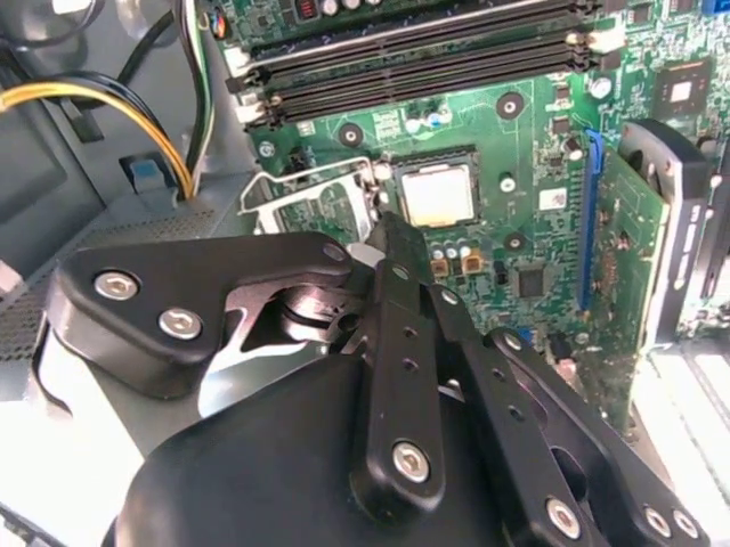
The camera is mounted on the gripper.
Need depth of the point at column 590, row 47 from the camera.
17.6 cm
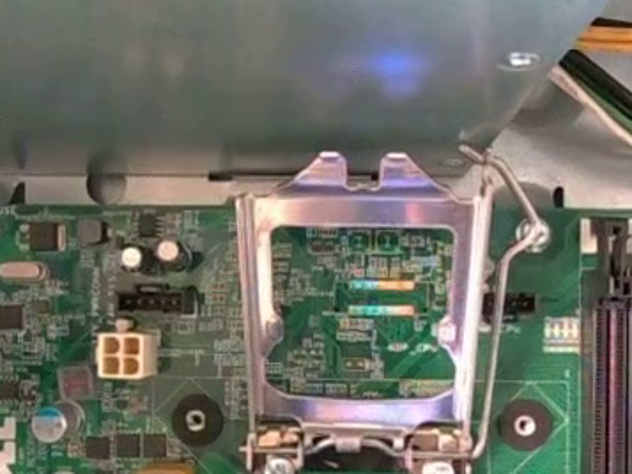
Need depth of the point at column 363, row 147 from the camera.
14.5 cm
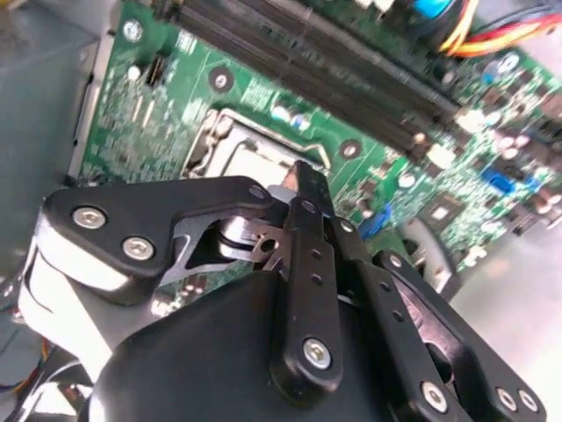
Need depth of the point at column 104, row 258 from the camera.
6.7 cm
